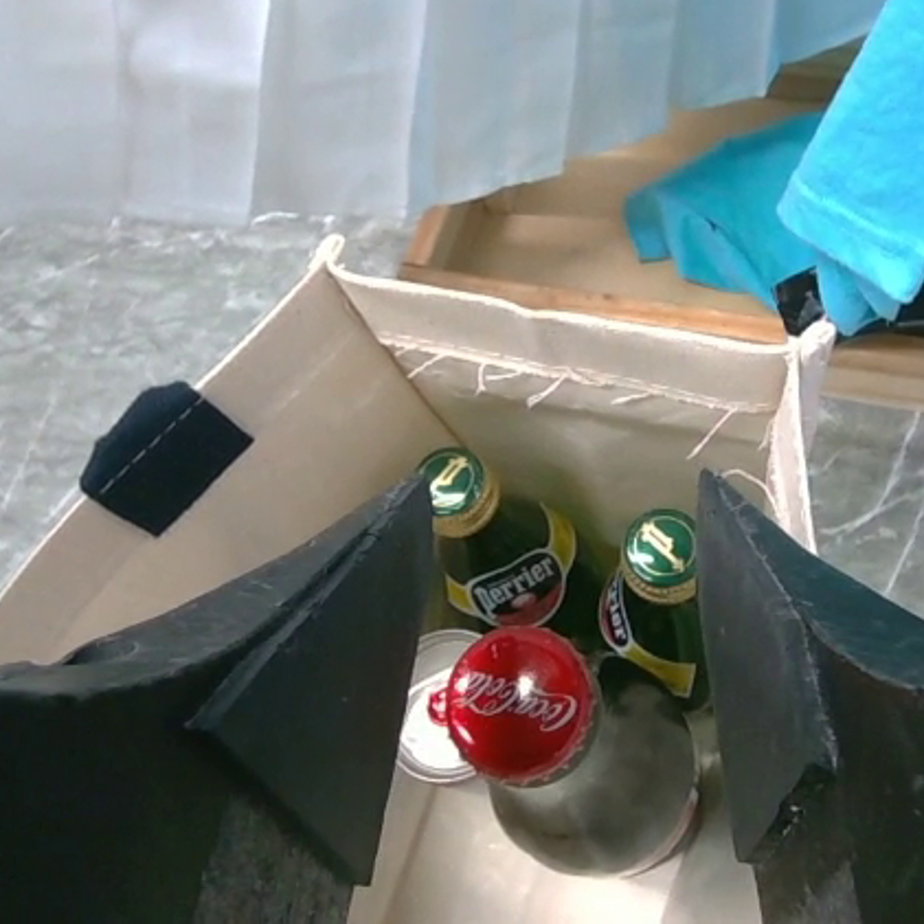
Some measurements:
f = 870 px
1. Which is nearer to the fingers' tips: the red cap or the green Perrier bottle near (516, 562)?
red cap
2. What side-to-side motion aligns the claw with the canvas bag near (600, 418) (inches)? Digits only. Positive means left.
-0.3
3. How far is it, along the gripper's heading, from the fingertips to the canvas bag (inches)? Digits only.
3.1
